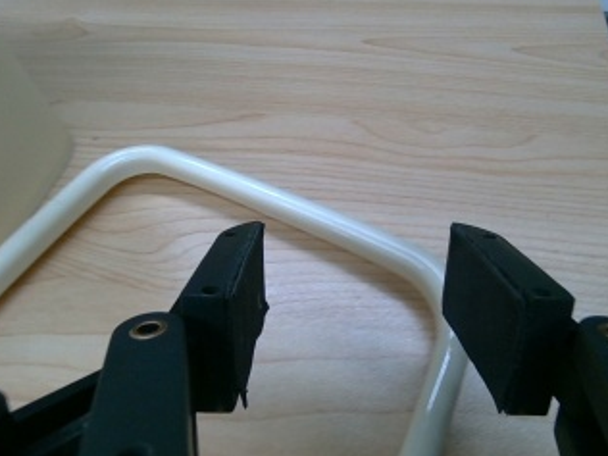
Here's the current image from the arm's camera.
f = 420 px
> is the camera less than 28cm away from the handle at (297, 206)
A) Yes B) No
A
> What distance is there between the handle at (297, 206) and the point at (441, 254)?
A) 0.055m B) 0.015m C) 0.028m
A
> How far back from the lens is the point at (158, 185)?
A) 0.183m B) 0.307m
A
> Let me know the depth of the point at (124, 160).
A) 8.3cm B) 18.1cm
B
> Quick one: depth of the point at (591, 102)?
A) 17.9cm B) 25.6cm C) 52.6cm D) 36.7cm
A
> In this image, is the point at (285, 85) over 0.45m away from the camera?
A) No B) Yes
A
